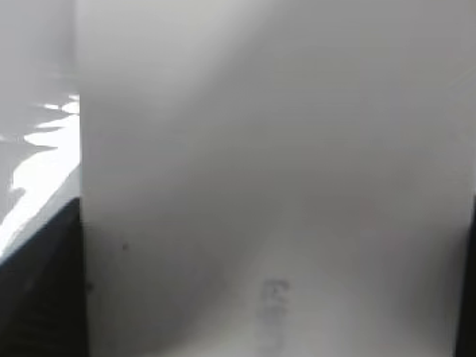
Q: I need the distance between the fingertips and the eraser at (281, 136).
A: approximately 0.029 m
